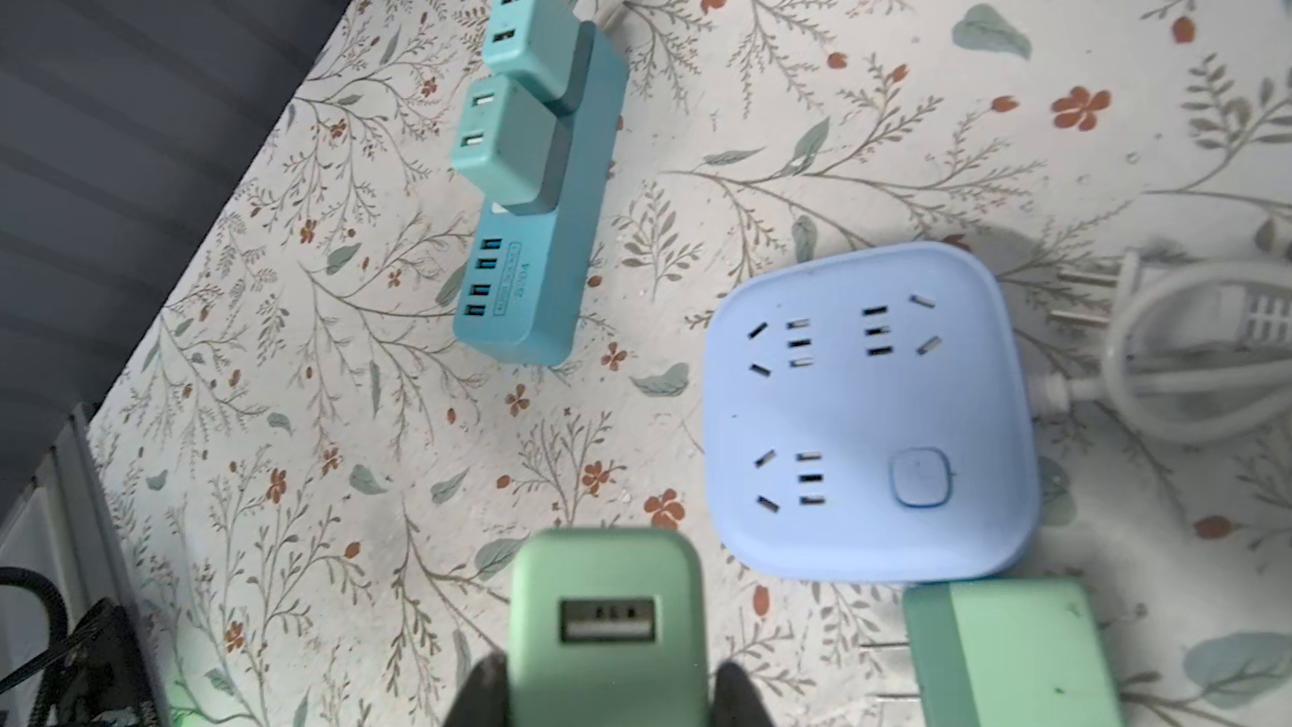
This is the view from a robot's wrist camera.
<question>Give me the width of the pale blue socket hub located at (863, 402), please.</question>
<answer>Maybe 0.097 m.</answer>
<question>distance the blue socket block located at (524, 273) and the pale blue socket hub located at (863, 402)</question>
<answer>It comes to 0.157 m.</answer>
<question>The blue socket block located at (524, 273) — depth?</question>
<answer>0.304 m.</answer>
